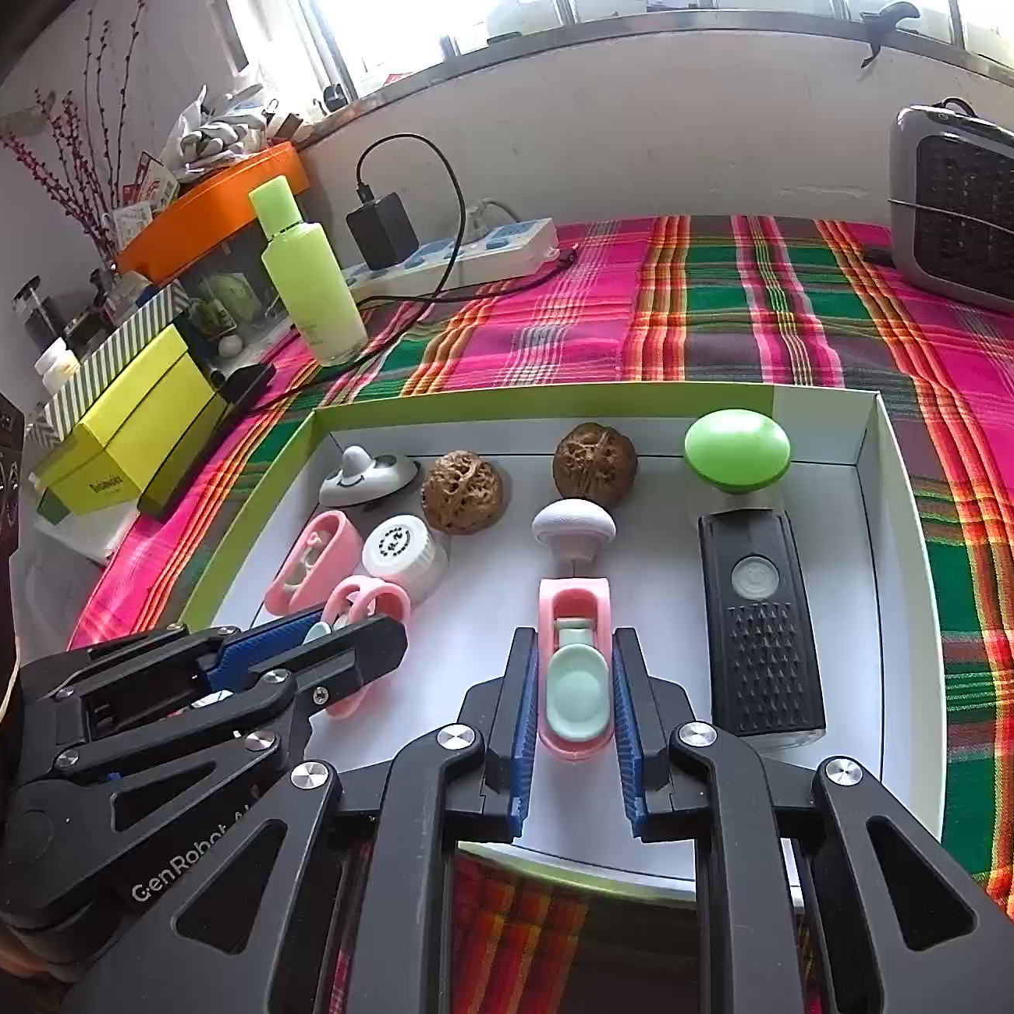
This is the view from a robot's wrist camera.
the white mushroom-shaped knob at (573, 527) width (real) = 2.2 centimeters
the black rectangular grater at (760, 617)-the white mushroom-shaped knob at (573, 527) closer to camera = the black rectangular grater
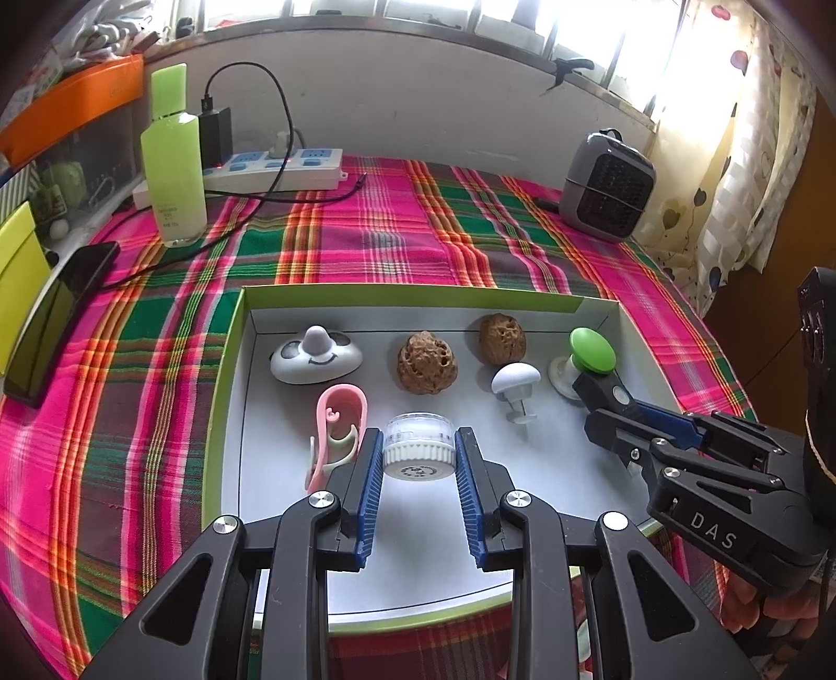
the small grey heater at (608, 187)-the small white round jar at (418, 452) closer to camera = the small white round jar
